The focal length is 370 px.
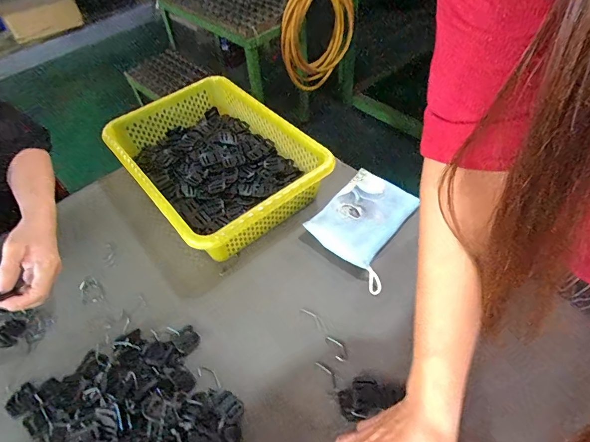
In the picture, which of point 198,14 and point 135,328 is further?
point 198,14

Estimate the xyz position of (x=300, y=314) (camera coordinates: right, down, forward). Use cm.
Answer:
(0.7, 13.0, 50.7)

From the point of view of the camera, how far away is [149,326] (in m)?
0.499

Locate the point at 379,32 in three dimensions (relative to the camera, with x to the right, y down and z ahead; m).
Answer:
(0.396, -0.882, 1.704)

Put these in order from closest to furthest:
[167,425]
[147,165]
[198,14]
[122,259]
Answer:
[167,425]
[122,259]
[147,165]
[198,14]

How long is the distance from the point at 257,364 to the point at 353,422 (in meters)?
0.134

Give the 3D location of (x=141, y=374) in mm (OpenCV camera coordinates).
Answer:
(-190, 190, 451)

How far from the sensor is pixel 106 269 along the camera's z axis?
56.5 cm

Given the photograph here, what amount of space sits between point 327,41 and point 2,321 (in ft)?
4.997

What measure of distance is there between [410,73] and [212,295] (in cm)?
176.3

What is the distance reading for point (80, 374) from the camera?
45.9 centimetres

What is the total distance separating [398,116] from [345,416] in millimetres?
1542

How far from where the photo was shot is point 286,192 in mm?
524

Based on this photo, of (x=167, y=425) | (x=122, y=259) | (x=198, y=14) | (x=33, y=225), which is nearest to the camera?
(x=167, y=425)

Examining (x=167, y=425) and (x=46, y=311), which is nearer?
(x=167, y=425)

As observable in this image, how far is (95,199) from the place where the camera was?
65.5 cm

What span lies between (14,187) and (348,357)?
0.634 meters

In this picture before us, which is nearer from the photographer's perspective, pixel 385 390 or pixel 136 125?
pixel 385 390

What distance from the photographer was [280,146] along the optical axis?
26.09 inches

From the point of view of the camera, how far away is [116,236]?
0.610m

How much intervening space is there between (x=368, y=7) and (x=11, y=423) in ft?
5.753

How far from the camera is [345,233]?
54.7cm

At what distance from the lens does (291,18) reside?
1349 mm
